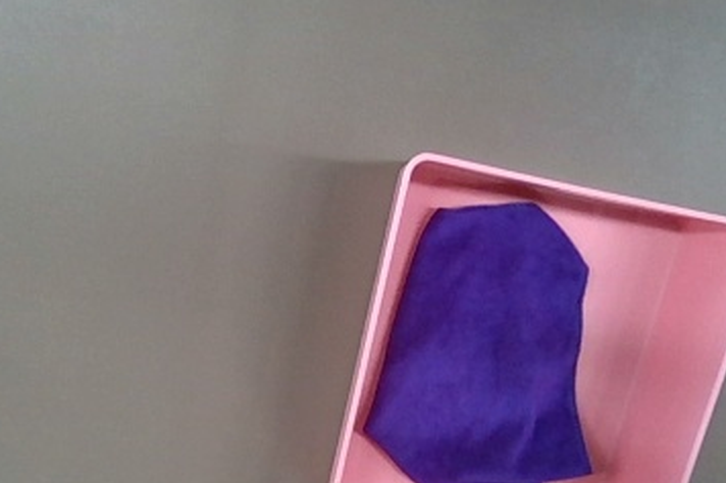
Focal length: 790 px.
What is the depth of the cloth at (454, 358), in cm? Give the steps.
True size: about 14.9 cm
Endpoints: (383, 359), (577, 357)
Apparent size = sqrt((577 - 383)^2 + (359 - 357)^2) = 194 px
Distance from the camera = focal length * true size / apparent size = 790 * 14.9 / 194 = 60.7 cm
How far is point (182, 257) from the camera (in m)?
0.598
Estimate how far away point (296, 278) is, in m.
0.604
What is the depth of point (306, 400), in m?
0.628
